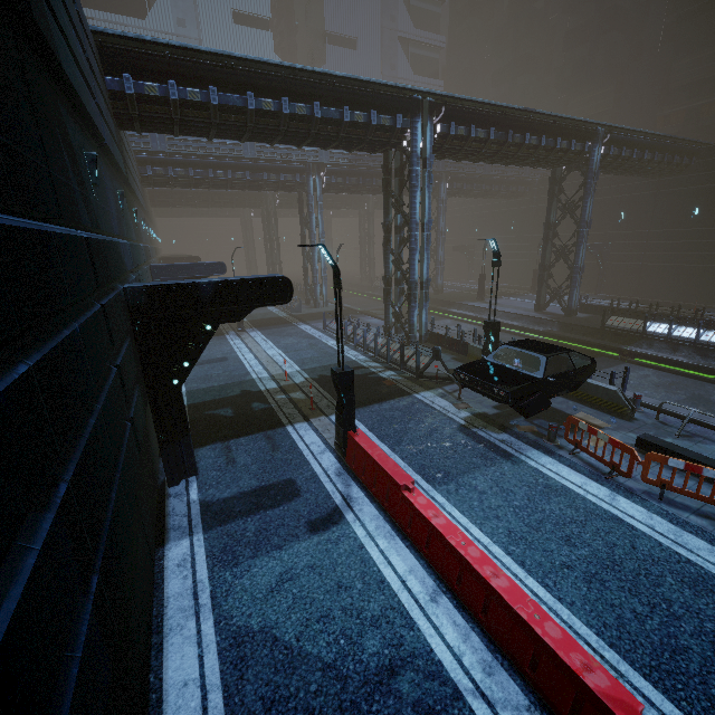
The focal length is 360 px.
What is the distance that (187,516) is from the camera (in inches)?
312

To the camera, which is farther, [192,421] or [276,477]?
[192,421]

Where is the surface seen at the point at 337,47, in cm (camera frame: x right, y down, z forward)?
(-279, -4417, 5094)

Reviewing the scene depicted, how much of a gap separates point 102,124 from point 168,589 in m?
11.1

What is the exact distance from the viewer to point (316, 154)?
28969mm

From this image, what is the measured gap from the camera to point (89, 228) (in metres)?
6.98

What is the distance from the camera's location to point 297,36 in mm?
58062

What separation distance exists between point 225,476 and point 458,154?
19.6 metres

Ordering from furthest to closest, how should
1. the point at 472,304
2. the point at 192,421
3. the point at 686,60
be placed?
the point at 686,60
the point at 472,304
the point at 192,421

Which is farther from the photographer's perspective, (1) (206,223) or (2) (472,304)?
(1) (206,223)

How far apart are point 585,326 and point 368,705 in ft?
81.7

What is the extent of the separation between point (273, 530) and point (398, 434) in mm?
4837

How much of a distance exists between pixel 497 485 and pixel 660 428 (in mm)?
6339

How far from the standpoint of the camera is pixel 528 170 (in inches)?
1551

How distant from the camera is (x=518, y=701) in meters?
4.59

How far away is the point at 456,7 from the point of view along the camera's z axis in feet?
201

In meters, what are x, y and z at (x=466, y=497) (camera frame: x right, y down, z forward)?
(2.50, 3.22, 8.21)

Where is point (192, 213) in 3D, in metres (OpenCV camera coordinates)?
(-24.34, -21.21, 52.81)

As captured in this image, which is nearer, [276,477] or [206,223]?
[276,477]

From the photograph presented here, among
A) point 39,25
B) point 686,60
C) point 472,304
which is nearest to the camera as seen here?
point 39,25

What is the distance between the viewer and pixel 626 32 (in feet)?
140

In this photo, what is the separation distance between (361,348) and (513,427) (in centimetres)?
1038

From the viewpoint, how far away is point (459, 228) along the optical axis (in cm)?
5219
